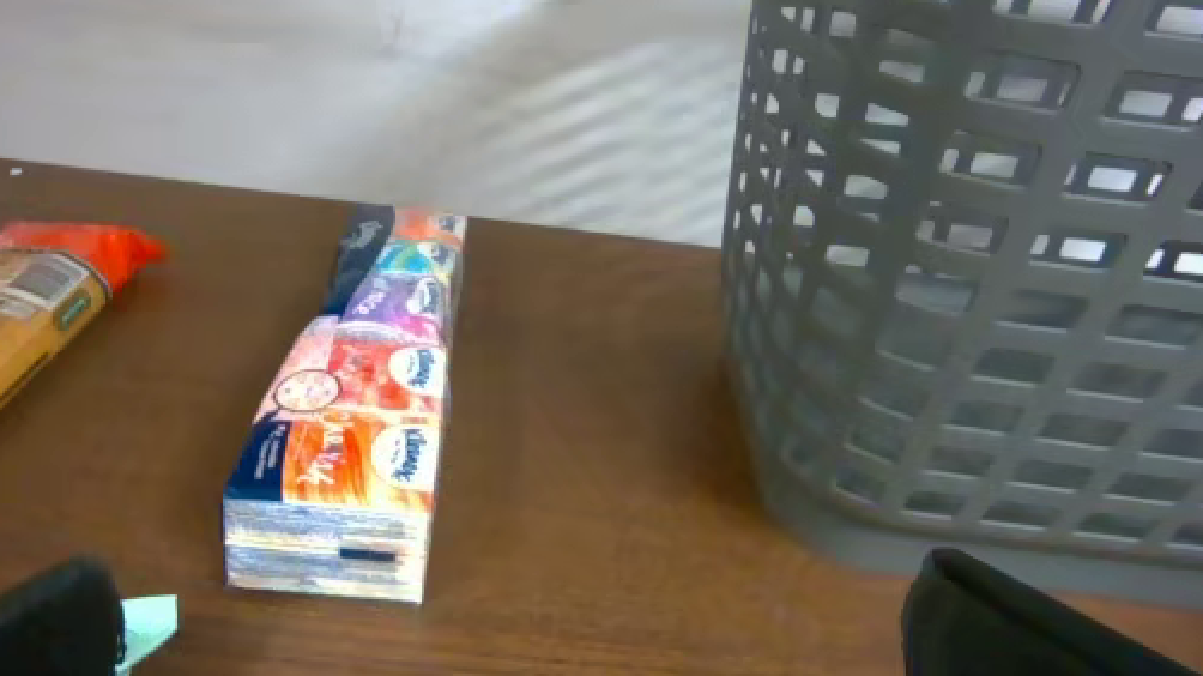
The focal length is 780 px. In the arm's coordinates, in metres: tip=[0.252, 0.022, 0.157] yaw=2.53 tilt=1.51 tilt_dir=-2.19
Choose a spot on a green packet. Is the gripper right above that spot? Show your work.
Green packet: at (149, 610)
Going straight down, the gripper lands: below the picture
Offset right in the picture ≈ -0.105 m
Offset up in the picture ≈ 0.097 m
Picture right, in the arm's axes = (cos(yaw), sin(yaw)) = (cos(2.53), sin(2.53)) = (-0.819, 0.574)
Picture up, in the arm's axes = (-sin(yaw), cos(yaw)) = (-0.574, -0.819)
Move = offset right * picture right + offset up * picture up = -0.105 * (-0.819, 0.574) + 0.097 * (-0.574, -0.819) = (0.030, -0.140) m
Target = tip + move = (0.252, 0.022) + (0.030, -0.140) = (0.282, -0.118) m
Length of the move = sqrt(0.030^2 + (-0.140)^2) = 0.143 m
Lined up (within 0.02 m)? 0.143 >= 0.02, so no
